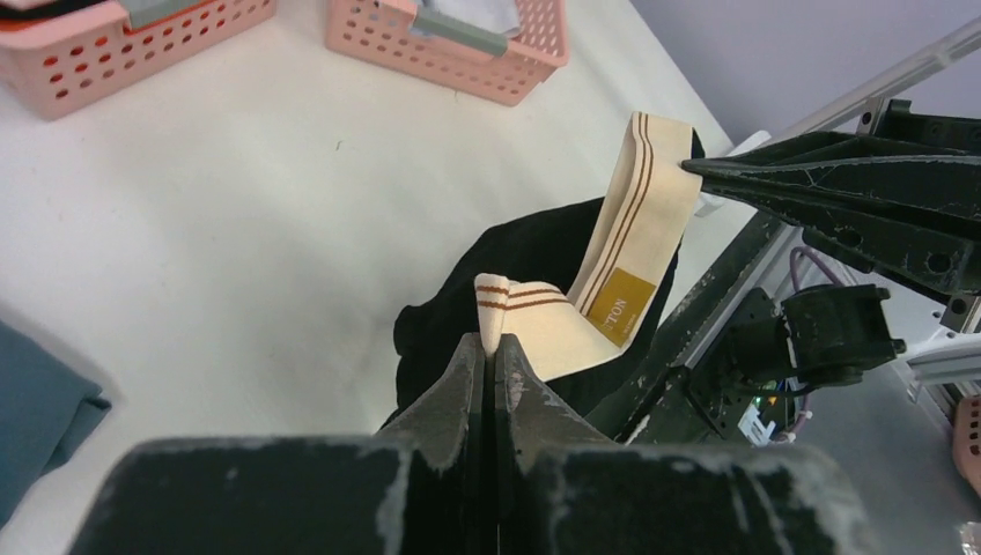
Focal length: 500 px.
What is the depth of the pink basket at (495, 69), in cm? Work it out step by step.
Real size ~ 20.1 cm
Edge pixels: (341, 52), (568, 52)
Size in pixels = 568 - 341 = 227 px
Distance = focal length * real size / size in pixels = 500 * 20.1 / 227 = 44.3 cm
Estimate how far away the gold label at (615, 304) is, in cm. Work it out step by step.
Real size ~ 2.5 cm
Edge pixels: (597, 294), (641, 318)
Size in pixels = sqrt((641 - 597)**2 + (318 - 294)**2) = 50 px
Distance = focal length * real size / size in pixels = 500 * 2.5 / 50 = 25.0 cm
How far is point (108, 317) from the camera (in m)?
0.297
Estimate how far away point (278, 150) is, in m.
0.381
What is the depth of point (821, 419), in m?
0.589
